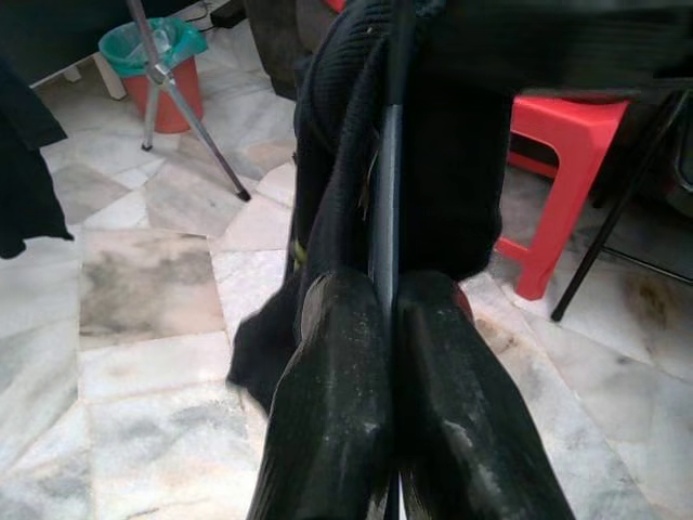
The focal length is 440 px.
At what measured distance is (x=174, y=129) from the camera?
4.176ft

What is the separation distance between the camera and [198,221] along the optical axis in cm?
107.9

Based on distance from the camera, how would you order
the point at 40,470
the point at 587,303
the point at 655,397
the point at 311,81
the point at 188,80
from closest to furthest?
1. the point at 311,81
2. the point at 40,470
3. the point at 655,397
4. the point at 587,303
5. the point at 188,80

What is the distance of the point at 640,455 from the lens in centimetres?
81.1

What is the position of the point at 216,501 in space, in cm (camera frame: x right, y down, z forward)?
(-22.6, 40.4, 72.3)

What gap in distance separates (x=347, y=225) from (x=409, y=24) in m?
0.049

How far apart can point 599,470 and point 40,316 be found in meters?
1.140

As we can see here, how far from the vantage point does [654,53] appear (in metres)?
0.095

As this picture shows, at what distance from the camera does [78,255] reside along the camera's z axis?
3.302 feet

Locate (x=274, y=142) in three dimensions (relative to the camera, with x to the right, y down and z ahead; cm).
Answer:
(-22.5, -33.9, 127.3)

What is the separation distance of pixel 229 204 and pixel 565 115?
0.782 metres

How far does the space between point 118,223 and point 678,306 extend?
1358 millimetres

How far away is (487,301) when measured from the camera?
101.7cm

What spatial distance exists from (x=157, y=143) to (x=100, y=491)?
0.911 metres

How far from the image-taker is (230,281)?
38.42 inches

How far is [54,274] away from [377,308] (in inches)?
44.17

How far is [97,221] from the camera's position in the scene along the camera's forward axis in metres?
1.073

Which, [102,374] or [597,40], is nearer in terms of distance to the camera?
[597,40]

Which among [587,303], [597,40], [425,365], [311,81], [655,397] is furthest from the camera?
[587,303]

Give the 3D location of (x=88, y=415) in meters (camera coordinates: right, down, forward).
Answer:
(-0.479, 0.285, 0.788)

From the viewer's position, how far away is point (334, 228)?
4.65 inches

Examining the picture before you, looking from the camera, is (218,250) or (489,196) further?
(218,250)
